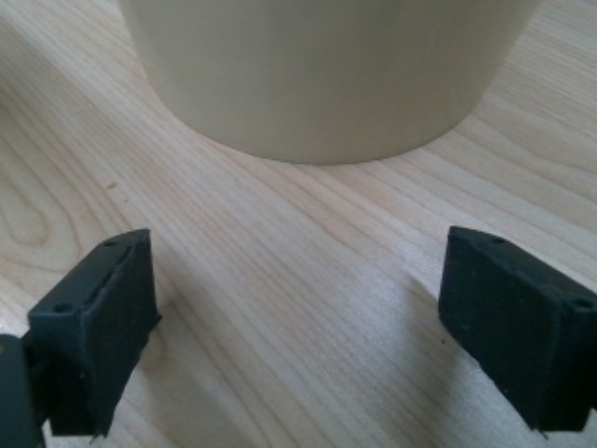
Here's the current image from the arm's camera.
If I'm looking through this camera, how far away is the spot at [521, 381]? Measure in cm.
Around 7.0 cm.

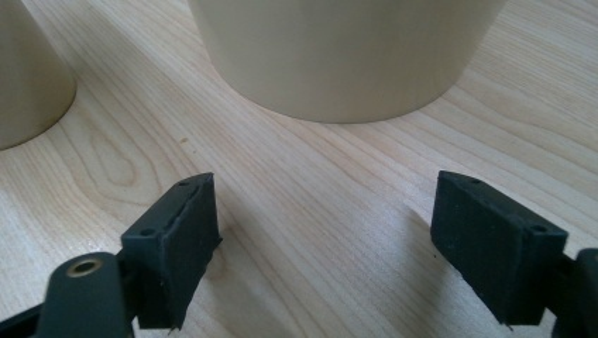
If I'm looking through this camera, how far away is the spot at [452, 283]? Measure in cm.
Around 9.6 cm.

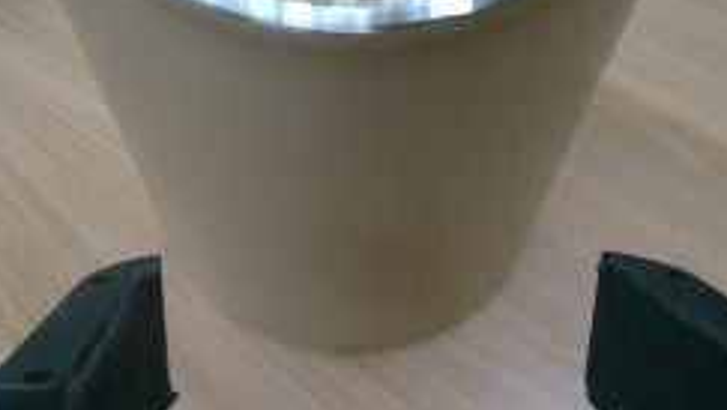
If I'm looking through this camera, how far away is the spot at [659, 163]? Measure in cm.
Around 26.4 cm.

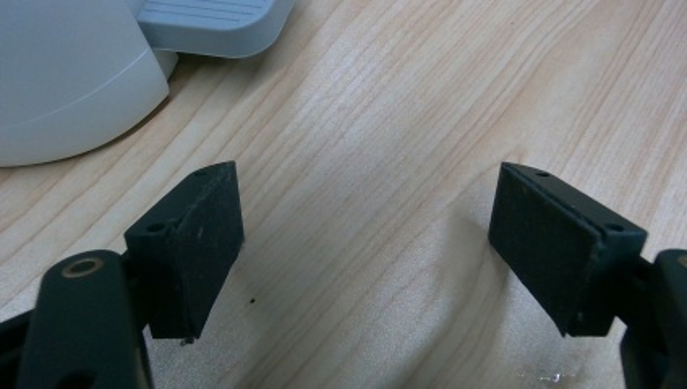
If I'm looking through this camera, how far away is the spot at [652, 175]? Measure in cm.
Around 11.4 cm.

